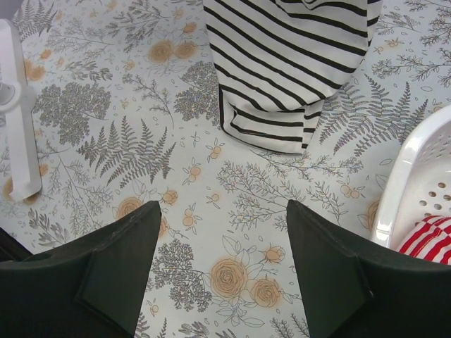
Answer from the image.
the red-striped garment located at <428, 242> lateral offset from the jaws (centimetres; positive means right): 16.5
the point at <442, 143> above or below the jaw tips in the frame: above
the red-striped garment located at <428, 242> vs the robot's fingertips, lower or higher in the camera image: lower
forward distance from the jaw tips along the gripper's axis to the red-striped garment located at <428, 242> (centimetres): 1.8
